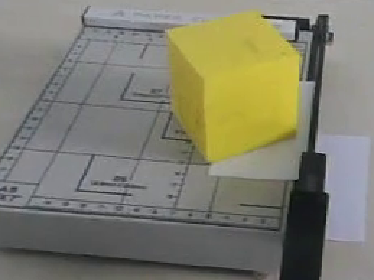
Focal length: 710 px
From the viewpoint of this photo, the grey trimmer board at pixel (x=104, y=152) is 44 cm away.
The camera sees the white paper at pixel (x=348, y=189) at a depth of 46 cm.
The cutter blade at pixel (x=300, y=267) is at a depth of 32 cm.
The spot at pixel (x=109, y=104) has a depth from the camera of 48 cm.
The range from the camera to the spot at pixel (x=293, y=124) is 44 cm.
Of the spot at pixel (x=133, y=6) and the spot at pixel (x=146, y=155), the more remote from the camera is the spot at pixel (x=133, y=6).
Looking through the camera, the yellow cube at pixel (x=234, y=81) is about 40 cm away.
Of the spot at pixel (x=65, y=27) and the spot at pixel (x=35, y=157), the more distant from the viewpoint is the spot at pixel (x=65, y=27).
